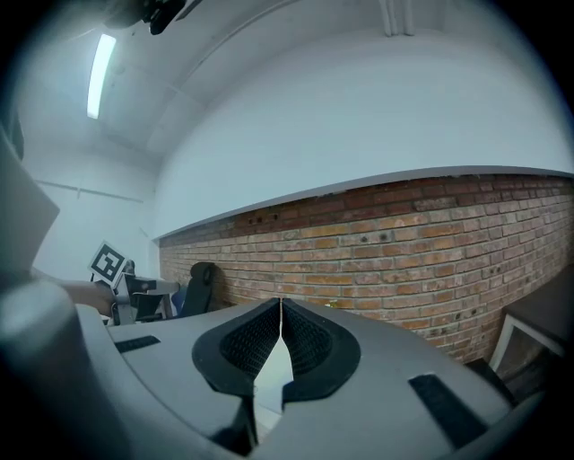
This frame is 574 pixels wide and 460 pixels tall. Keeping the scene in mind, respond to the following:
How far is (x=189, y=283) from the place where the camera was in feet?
3.36

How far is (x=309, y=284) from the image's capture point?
652mm

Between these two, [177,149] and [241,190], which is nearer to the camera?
[241,190]

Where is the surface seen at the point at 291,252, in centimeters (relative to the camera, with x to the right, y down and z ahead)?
(3.0, 11.0, 71.7)

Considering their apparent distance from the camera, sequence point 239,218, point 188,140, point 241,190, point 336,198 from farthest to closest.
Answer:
point 188,140 > point 239,218 > point 241,190 > point 336,198

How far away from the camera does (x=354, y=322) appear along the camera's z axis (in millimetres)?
68

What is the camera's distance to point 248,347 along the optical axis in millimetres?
68

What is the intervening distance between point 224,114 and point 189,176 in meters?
0.68

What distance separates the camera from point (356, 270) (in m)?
0.56

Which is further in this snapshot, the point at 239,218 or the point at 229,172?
the point at 239,218

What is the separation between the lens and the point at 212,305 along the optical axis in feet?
3.34

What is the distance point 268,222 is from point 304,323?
0.74 meters

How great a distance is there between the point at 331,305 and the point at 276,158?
2.533 feet

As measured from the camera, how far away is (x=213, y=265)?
0.94 m

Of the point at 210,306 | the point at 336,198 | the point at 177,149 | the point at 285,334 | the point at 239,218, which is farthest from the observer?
the point at 177,149

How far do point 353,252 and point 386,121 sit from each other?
59.7cm

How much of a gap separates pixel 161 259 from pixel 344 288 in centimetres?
268.6

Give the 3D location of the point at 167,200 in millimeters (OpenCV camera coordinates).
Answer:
(-1569, -419, 1445)

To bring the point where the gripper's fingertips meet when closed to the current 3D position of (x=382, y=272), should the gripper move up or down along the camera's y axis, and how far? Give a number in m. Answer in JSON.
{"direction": "down", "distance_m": 0.122}

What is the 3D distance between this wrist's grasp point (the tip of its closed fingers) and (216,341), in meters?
0.06

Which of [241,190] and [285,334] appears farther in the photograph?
[241,190]

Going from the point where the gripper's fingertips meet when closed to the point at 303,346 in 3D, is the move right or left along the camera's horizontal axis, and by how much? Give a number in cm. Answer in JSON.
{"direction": "right", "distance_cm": 1.9}

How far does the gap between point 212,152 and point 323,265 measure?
1.19 meters

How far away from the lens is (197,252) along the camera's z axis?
1.17 meters

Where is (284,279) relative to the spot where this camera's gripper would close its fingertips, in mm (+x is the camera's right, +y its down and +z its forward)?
(3, 208, 614)

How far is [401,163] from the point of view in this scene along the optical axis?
37.9 centimetres

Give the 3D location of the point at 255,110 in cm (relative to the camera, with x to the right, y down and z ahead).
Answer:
(-21.8, -87.9, 77.0)
